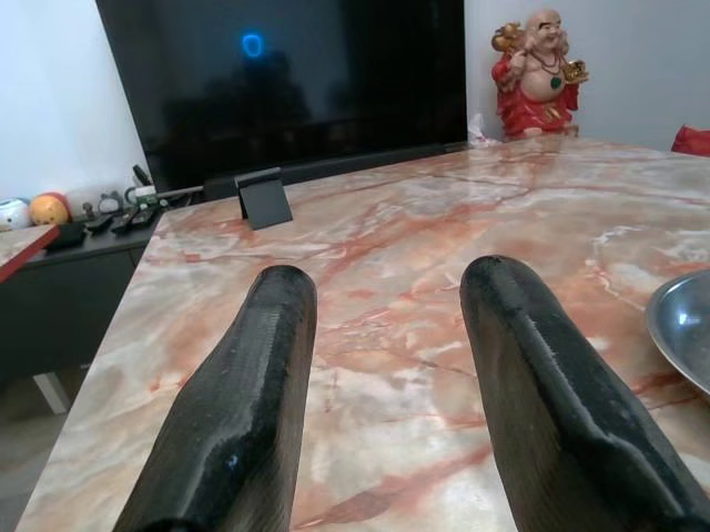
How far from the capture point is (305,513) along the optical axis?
238 mm

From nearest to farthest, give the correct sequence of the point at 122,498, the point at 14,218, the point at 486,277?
the point at 486,277 → the point at 122,498 → the point at 14,218

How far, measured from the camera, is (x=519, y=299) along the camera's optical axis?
0.083 meters

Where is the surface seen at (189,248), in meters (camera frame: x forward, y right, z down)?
(0.644, -0.245, -0.025)

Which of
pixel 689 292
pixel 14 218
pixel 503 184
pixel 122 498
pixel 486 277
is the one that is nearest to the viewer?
pixel 486 277

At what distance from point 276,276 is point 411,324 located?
297mm

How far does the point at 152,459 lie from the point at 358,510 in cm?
20.4

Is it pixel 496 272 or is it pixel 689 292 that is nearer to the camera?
pixel 496 272

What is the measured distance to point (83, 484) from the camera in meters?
0.277

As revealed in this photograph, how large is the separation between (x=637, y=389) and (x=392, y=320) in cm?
18.6

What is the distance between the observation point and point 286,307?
82 millimetres

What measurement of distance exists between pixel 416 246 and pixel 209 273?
0.254 meters

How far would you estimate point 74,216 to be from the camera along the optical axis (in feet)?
4.990

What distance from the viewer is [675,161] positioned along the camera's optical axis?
707 millimetres

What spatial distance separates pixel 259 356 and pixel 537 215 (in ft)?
1.844

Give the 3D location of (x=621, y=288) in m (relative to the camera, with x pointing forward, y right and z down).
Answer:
(0.388, 0.228, 0.019)

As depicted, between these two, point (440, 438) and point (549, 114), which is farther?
point (549, 114)

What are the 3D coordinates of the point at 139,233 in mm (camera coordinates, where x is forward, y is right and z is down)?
(1283, -633, -95)

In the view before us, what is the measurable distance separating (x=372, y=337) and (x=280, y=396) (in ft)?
1.034

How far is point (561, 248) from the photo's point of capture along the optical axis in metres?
0.474

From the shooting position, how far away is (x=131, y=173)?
1516 millimetres

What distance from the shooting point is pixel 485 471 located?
24.5cm

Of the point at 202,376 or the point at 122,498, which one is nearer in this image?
the point at 202,376
